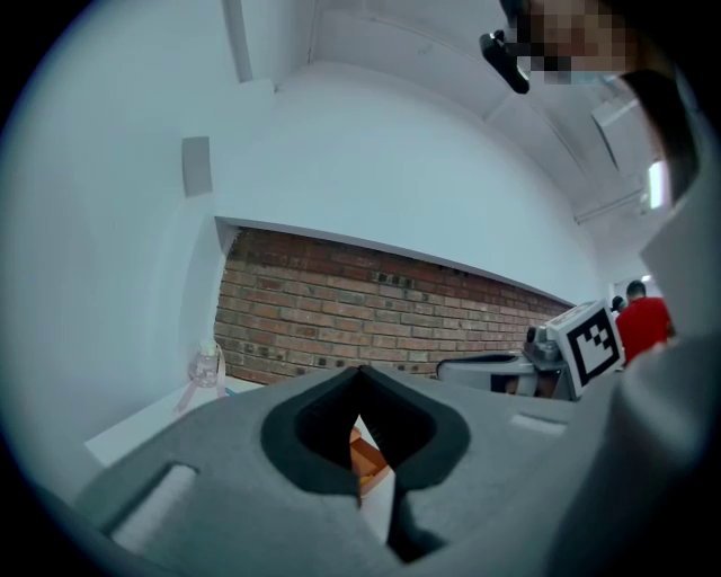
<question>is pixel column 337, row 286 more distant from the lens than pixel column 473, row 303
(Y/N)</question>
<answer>N</answer>
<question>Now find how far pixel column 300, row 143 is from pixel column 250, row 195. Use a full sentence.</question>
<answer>The real-world distance between pixel column 250, row 195 and pixel column 300, row 143 is approximately 13.7 inches.</answer>
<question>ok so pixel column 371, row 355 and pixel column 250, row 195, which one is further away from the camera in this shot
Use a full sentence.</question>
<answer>Between pixel column 371, row 355 and pixel column 250, row 195, the one lying at greater depth is pixel column 371, row 355.</answer>
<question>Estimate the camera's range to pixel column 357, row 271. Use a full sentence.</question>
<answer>From the viewpoint of this photo, pixel column 357, row 271 is 30.7 inches away.</answer>
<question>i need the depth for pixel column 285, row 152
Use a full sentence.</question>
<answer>Pixel column 285, row 152 appears at a camera distance of 24.1 inches.</answer>
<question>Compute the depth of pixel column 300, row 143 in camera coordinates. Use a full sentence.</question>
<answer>The distance from the camera to pixel column 300, row 143 is 24.9 inches.</answer>
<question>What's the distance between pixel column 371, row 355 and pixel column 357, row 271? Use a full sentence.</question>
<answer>Pixel column 371, row 355 and pixel column 357, row 271 sit about 15.5 inches from each other.</answer>
